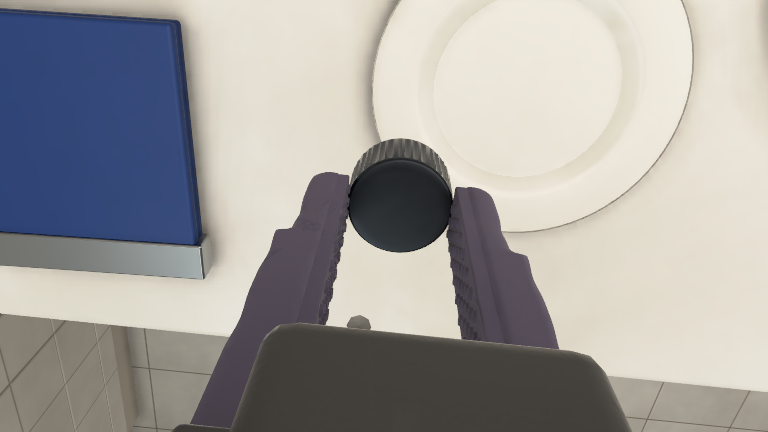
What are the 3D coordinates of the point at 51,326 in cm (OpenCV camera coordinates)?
(-72.1, 24.0, 120.4)

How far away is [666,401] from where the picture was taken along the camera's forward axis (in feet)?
5.362

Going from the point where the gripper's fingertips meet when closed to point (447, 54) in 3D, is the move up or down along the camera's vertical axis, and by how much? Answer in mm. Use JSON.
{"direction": "up", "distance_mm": 99}

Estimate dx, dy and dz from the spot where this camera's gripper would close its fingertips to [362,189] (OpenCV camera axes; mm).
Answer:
(-11, -5, -5)

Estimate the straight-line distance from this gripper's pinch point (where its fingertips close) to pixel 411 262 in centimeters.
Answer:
26.4

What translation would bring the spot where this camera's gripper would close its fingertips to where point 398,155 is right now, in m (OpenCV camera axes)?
(-0.001, -0.014, -0.008)

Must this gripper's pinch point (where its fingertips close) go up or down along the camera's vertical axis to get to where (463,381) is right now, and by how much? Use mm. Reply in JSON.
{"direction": "down", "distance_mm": 17}

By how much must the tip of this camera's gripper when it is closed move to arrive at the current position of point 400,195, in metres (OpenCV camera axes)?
(0.000, -0.003, -0.005)

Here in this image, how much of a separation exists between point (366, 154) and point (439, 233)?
0.111ft

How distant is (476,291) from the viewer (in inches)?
4.57

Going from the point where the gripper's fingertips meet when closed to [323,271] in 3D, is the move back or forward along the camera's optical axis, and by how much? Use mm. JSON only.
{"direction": "back", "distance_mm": 52}

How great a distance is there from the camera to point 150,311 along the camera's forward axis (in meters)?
0.461

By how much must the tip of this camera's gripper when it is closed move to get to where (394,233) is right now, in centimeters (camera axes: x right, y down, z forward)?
(-0.2, 0.9, 0.1)

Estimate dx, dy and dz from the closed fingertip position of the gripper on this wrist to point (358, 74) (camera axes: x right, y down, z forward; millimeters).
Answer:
(-21, -90, 196)

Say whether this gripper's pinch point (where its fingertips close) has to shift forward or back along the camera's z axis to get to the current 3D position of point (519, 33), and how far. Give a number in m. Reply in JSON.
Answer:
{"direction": "forward", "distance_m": 0.176}

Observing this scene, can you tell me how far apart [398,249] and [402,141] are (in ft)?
0.109

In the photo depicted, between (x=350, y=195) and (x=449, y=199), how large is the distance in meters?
0.029

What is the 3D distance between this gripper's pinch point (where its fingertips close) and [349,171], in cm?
23.2

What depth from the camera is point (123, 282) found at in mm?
448

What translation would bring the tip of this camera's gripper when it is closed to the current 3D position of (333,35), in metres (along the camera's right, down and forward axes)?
(-0.037, -0.112, 0.186)
